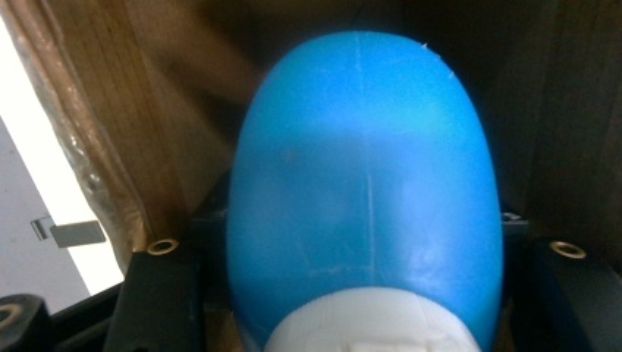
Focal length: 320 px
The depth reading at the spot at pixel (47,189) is 0.267 m.
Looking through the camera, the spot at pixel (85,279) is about 0.299 m away.
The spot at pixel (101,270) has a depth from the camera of 0.293 m.
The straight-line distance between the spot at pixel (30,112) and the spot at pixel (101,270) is 0.147 m.
